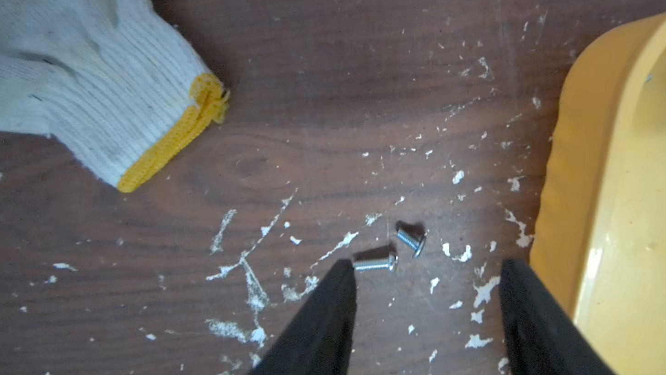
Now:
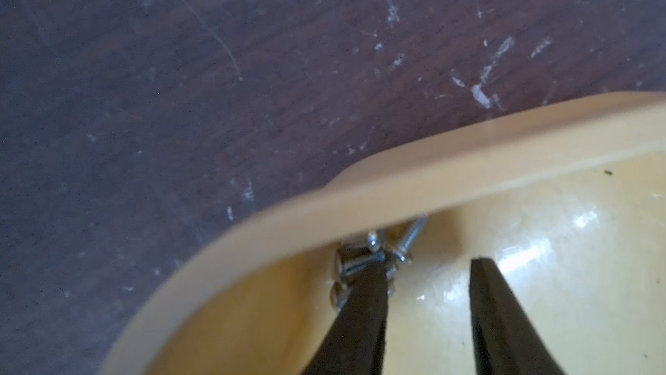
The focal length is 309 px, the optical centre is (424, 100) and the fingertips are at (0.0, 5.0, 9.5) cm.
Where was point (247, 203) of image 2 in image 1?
[539, 25]
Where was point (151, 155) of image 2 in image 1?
out of view
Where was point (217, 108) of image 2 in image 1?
out of view
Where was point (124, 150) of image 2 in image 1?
out of view
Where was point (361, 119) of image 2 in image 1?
[627, 4]
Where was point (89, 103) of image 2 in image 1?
out of view
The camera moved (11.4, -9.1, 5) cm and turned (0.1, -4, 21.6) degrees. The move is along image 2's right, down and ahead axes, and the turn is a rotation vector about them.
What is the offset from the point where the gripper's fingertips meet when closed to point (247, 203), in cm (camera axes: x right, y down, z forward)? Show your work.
In image 1: (539, 25)
Lens distortion: small
With the camera's turn undone = (539, 25) rotated by (-0.1, 4, -21.6) degrees = (527, -18)
Shift in x = 527 - 247 = 280 px
Pixels from centre = 527 - 424 = 103 px
Depth = (focal length · move right - pixels from centre · move ahead) / shift = (309 · 11.4 - 103 · 5) / 280 = (3522.6 - 515) / 280 = 3007.6 / 280 = 10.7 cm
Right of the camera ≈ -6.2 cm
Down from the camera ≈ 3.4 cm
Offset = (right, down, depth) - fingertips = (-6.2, 3.4, 10.7) - (0.0, 5.0, 9.5) = (-6.2, -1.6, 1.2) cm
Is that point where the fingertips would close? no
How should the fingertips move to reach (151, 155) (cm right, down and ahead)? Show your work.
In image 1: out of view, so can't triangulate
Depth by eye ≈ 10.4 cm
Right of the camera = (x - centre x) · depth / focal length = (151 - 424) · 10.4 / 309 = -9.2 cm
Down from the camera = (y - centre y) · depth / focal length = (155 - 100) · 10.4 / 309 = 1.9 cm
Offset = (right, down, depth) - fingertips = (-9.2, 1.9, 10.4) - (0.0, 5.0, 9.5) = (-9.2, -3.1, 0.9) cm
Is that point where the fingertips would close? no
